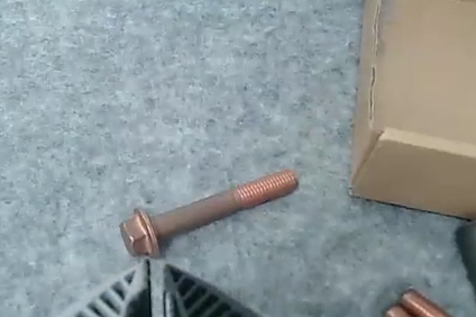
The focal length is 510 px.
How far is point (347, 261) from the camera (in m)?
0.191
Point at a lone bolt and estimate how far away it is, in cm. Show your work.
Position in the image: (210, 208)
Endpoints: (124, 240), (287, 195)
Size in pixels = √((287 − 124)² + (240 − 195)²) = 169 px
True size ≈ 6.7 cm
Distance from the camera = focal length × true size ÷ size in pixels = 510 × 6.7 ÷ 169 = 20.2 cm
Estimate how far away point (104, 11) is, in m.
0.252
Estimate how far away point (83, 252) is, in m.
0.190
